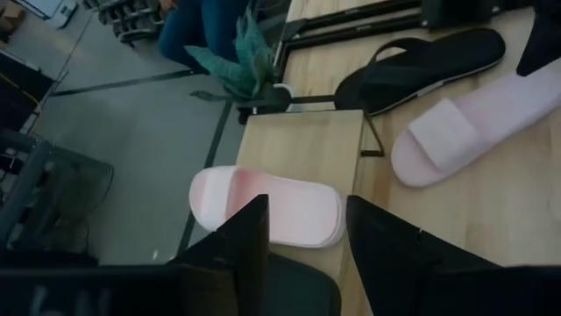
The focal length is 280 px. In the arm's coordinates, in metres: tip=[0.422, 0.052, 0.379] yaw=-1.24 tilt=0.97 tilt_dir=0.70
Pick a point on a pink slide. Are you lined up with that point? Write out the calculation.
Pink slide: at (302, 213)
Going straight down, the gripper lands at: (413, 294)
Gap right in the image ≈ -0.089 m
Gap up in the image ≈ 0.078 m
Image right, in the arm's axes = (cos(yaw), sin(yaw)) = (cos(-1.24), sin(-1.24)) = (0.325, -0.946)
Image up, in the arm's axes = (-sin(yaw), cos(yaw)) = (0.946, 0.325)
Move = gap right · image right + gap up · image up = -0.089 · (0.325, -0.946) + 0.078 · (0.946, 0.325) = (0.045, 0.110) m
Goal = tip + move = (0.422, 0.052) + (0.045, 0.110) = (0.467, 0.162) m
Distance to move = √(0.045² + 0.110²) = 0.119 m
Lined up (within 0.02 m)? 0.119 ≥ 0.02, so no
